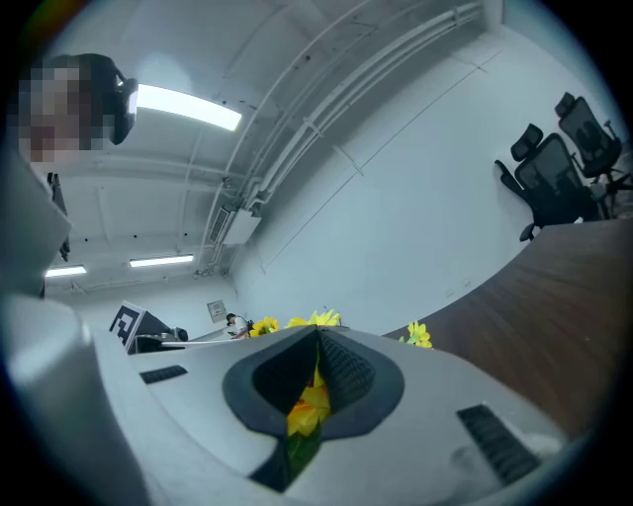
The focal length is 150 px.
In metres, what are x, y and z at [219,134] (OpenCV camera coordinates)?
(-1.377, -1.596, 1.549)

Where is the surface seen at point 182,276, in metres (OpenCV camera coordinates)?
(-3.541, 0.705, 3.087)

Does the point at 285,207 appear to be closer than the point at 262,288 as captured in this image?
Yes

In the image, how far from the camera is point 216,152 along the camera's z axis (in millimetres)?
1743

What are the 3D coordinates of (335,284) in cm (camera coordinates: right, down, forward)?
(24.5, 48.1, 201.9)

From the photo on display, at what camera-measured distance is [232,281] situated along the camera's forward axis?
3.935 meters

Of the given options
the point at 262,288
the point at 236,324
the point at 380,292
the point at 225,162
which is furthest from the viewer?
the point at 262,288

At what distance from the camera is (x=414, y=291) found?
1443 millimetres

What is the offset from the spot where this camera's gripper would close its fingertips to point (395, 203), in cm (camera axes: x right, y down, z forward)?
(85.3, -56.2, 139.3)

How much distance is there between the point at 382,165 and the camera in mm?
1527

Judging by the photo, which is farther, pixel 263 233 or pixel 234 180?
pixel 263 233

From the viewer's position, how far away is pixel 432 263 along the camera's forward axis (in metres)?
1.322

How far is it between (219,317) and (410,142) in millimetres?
5035

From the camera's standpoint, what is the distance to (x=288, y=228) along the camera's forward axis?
8.109 feet

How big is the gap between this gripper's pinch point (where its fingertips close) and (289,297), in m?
2.667

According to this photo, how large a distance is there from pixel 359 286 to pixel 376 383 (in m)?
1.879

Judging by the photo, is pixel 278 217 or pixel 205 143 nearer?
pixel 205 143

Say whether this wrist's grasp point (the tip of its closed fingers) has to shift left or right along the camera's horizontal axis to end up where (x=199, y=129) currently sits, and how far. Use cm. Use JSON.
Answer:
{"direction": "left", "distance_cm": 156.1}

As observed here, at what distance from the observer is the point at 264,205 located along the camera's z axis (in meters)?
2.823

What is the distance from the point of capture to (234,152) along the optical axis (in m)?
1.448

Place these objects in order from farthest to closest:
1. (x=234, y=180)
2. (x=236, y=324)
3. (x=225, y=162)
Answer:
(x=236, y=324) > (x=234, y=180) > (x=225, y=162)

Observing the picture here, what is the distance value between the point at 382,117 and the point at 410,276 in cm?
196.3

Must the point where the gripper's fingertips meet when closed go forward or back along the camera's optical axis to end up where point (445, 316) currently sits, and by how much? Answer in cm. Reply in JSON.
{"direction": "forward", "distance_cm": 31.1}

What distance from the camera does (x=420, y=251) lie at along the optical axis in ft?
4.548

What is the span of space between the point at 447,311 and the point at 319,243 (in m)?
1.775

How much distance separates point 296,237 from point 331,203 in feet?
2.655

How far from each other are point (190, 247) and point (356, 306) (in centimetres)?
349.8
